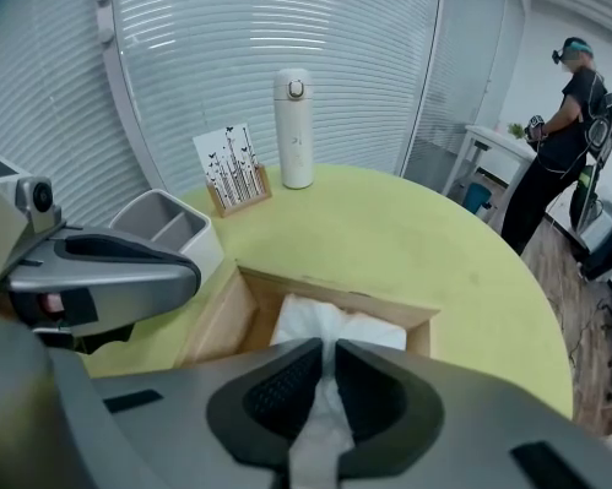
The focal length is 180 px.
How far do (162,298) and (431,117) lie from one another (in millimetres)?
1211

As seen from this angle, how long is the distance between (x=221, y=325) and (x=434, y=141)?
1354 millimetres

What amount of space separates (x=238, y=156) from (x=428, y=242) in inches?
12.99

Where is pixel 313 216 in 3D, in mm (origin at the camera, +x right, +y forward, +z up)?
(11, 296, 45)

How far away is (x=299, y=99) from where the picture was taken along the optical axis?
9.07 inches

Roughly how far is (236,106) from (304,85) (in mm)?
278

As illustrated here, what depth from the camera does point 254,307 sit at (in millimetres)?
175

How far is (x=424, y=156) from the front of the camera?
95.9 cm

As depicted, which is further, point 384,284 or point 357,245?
point 357,245

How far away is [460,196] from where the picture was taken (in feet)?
4.71

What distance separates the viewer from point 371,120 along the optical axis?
0.62 meters

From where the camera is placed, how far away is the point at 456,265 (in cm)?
21.4

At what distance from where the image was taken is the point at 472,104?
2.724ft

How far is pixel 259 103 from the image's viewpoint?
41.9 cm

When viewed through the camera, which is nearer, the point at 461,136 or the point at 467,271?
the point at 467,271

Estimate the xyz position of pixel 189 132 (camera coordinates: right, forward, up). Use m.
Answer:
(-0.287, 0.381, 0.267)

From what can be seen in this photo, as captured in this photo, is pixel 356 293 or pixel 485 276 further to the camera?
pixel 485 276

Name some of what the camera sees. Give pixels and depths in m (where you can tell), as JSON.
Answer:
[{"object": "person", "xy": [562, 121]}, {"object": "box", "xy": [341, 321], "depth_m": 0.124}]
